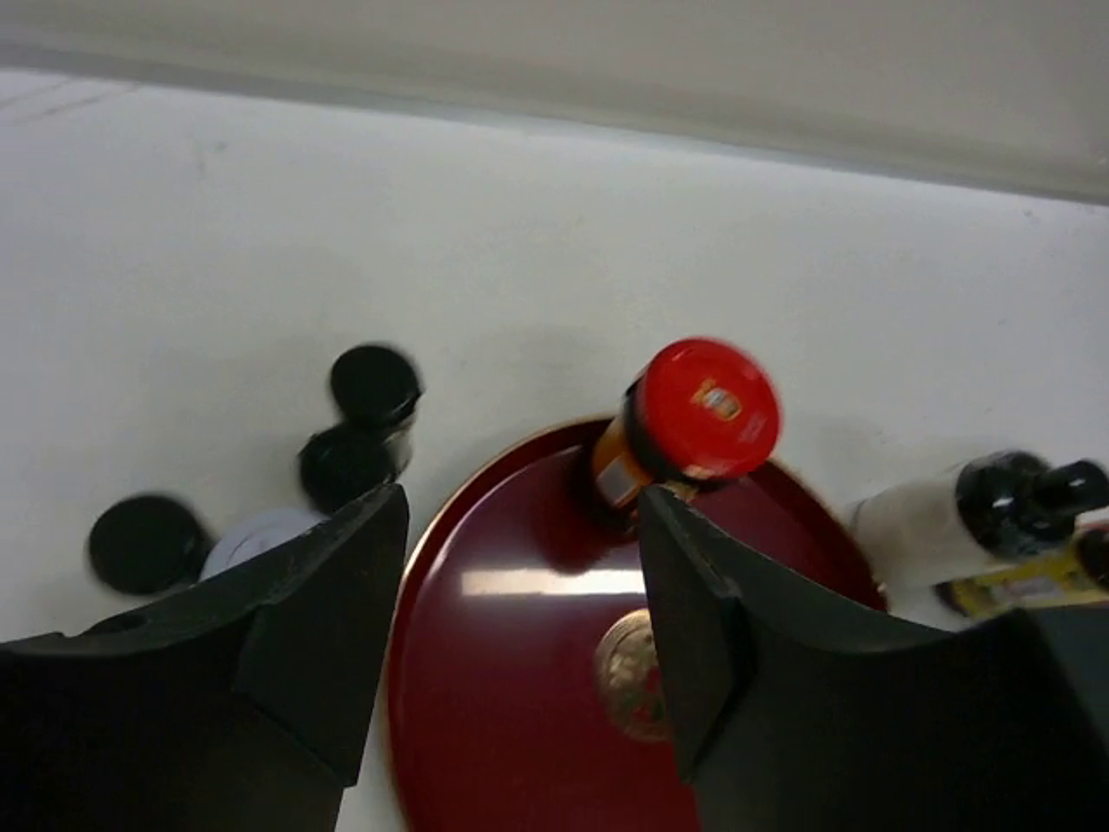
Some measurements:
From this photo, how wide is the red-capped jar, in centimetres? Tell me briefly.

Something like 6.0 cm.

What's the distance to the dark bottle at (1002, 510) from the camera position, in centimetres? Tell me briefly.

About 34.5 cm.

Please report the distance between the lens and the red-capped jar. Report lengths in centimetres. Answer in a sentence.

The red-capped jar sits about 28.9 cm away.

